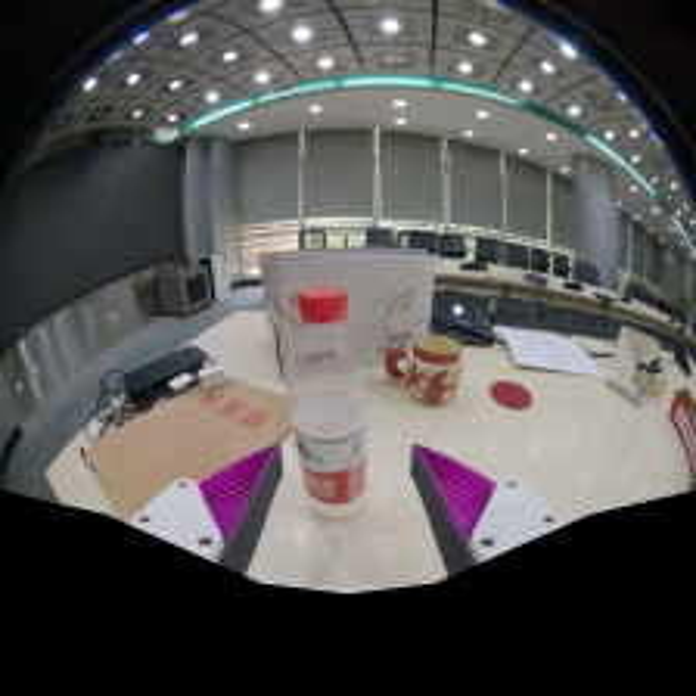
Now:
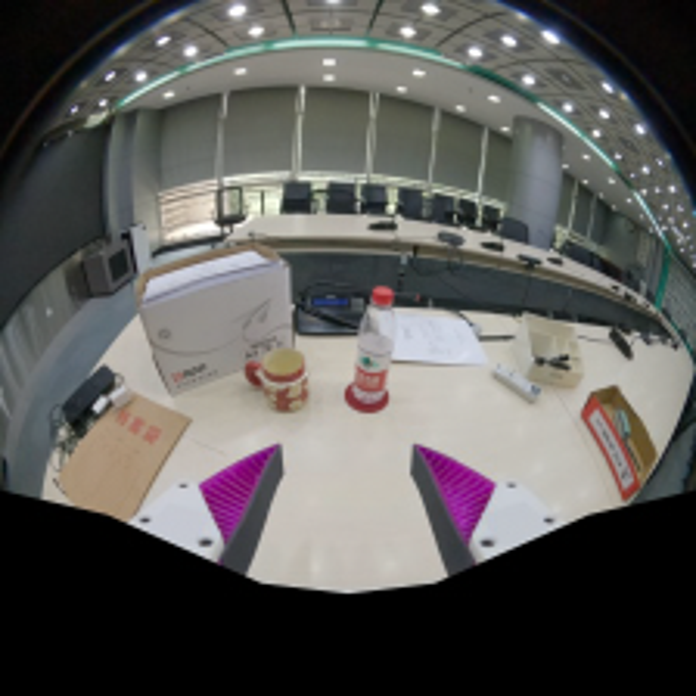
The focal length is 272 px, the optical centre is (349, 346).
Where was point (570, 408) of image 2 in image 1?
[661, 410]
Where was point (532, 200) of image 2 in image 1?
[598, 242]
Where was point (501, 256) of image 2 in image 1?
[581, 295]
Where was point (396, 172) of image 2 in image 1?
[472, 221]
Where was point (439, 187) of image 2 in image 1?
[513, 237]
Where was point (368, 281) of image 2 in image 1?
hidden
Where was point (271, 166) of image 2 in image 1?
[353, 211]
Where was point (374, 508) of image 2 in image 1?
[545, 498]
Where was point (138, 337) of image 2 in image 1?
[236, 329]
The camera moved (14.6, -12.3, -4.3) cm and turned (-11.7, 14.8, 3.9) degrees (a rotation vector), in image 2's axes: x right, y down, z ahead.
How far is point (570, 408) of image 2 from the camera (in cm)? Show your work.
Match in image 1: (661, 410)
Lens distortion: too large to triangulate
Depth by eye ~ 52.0 cm
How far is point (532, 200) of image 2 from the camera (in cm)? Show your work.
Match in image 1: (598, 242)
Lens distortion: too large to triangulate
Depth by eye ~ 309.0 cm
